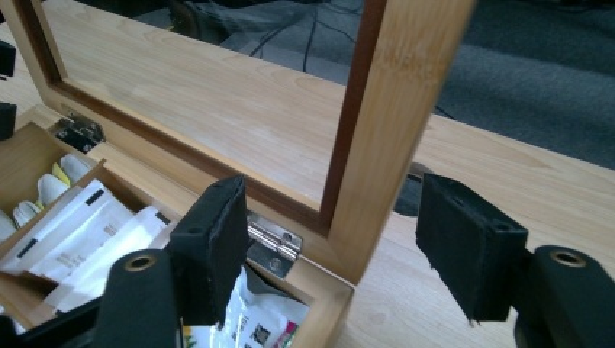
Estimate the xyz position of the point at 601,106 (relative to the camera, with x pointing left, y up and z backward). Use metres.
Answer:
(-1.080, 0.247, -1.150)

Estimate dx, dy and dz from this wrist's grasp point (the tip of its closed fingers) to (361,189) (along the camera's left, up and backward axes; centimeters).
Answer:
(-1.0, 0.1, 0.6)

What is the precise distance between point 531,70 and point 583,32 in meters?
0.396

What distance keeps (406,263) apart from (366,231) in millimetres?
109

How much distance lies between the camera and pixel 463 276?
0.076 metres

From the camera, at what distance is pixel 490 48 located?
1.380 meters

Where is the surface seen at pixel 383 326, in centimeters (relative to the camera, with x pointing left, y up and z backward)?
(-4.5, -9.1, -18.6)

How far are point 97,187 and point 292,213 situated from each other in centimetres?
11.4

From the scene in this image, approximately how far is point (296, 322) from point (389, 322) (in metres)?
0.073

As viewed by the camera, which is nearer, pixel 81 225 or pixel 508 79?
pixel 81 225

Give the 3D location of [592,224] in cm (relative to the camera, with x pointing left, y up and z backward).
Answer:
(-19.7, -3.5, -21.6)

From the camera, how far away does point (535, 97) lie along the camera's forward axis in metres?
1.195

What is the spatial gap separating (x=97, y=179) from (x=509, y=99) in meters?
1.391

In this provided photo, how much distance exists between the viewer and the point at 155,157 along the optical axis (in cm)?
16.3

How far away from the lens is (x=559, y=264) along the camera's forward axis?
2.40 inches

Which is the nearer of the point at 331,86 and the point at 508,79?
the point at 331,86

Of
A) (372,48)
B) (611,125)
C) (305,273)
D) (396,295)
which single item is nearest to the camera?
(372,48)

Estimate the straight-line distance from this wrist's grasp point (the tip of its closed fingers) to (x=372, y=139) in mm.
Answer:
26

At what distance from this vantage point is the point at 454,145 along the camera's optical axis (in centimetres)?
26.1

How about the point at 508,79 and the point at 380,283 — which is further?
the point at 508,79

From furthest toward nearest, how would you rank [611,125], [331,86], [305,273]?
[611,125]
[331,86]
[305,273]

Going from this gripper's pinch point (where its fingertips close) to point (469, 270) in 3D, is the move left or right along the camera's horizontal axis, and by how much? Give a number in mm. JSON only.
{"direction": "right", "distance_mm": 29}

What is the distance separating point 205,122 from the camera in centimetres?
29.0

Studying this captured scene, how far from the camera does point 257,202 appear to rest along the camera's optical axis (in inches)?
5.42

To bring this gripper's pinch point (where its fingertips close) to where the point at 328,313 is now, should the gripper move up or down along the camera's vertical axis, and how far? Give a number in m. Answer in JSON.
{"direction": "down", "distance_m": 0.048}

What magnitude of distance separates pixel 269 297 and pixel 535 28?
184.4cm

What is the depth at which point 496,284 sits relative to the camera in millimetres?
70
